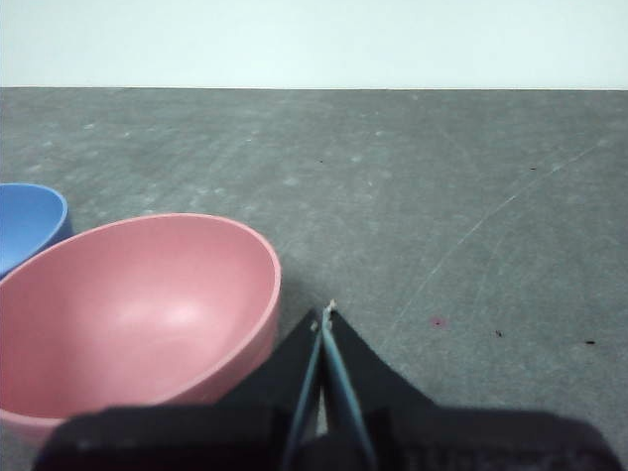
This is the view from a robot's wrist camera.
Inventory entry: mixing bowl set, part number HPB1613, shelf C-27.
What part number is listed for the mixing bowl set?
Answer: The part number listed is HPB1613.
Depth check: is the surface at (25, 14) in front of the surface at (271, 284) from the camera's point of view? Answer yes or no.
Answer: No.
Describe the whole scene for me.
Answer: A pink bowl sits on a worn grey surface at the left, with part of a blue bowl behind it. The dark jaws of a gripper reach in from the bottom, and the right side of the surface is mostly bare apart from some scratches and small specks. Behind the surface is a plain pale background.
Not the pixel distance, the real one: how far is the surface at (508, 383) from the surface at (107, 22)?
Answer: approx 33.2 inches
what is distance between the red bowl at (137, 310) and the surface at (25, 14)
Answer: That's roughly 31.6 inches.
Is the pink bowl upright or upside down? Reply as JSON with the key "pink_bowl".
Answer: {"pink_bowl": "upright"}
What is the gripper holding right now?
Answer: Nothing that can be seen
